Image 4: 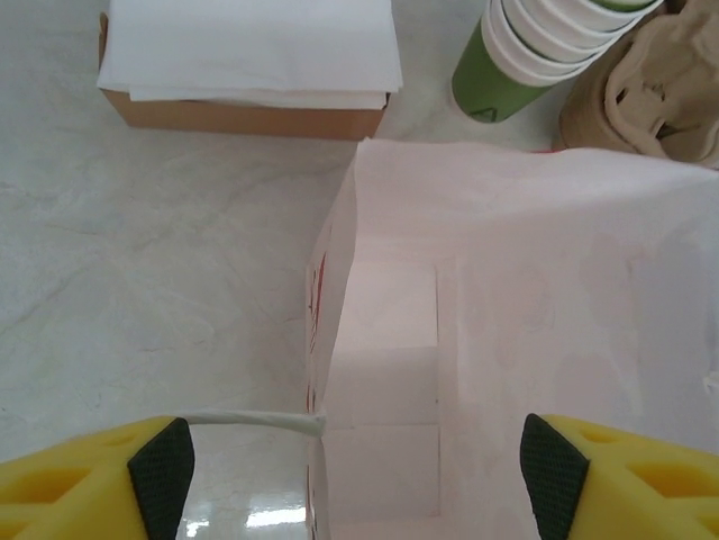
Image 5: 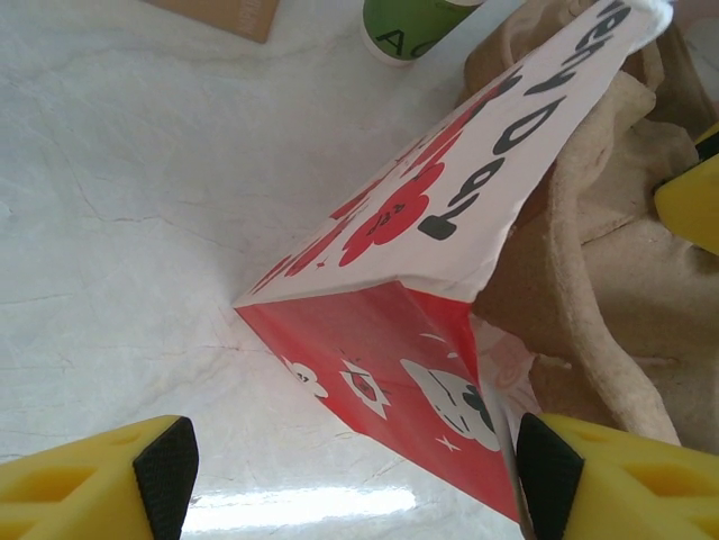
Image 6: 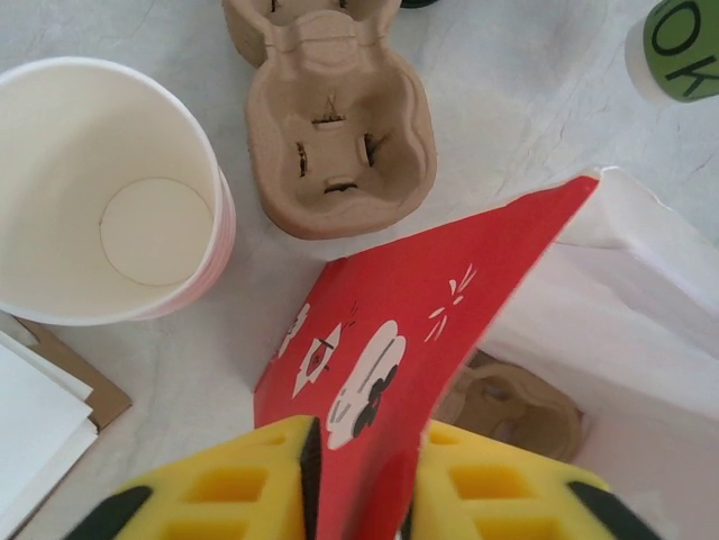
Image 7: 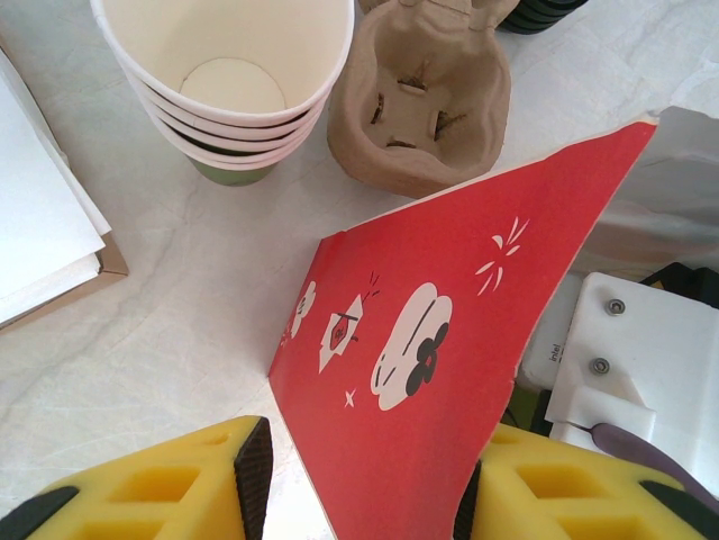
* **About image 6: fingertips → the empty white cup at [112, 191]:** 8.1 inches
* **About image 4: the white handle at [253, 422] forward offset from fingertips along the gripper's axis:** 7.6 inches
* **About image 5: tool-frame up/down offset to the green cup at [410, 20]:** up 3.8 inches
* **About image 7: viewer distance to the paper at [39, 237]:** 8.9 inches
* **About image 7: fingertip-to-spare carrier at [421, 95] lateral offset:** right 1.9 inches
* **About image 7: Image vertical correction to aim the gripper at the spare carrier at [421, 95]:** up
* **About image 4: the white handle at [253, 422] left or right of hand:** left
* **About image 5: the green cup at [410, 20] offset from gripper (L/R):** right 1.6 inches
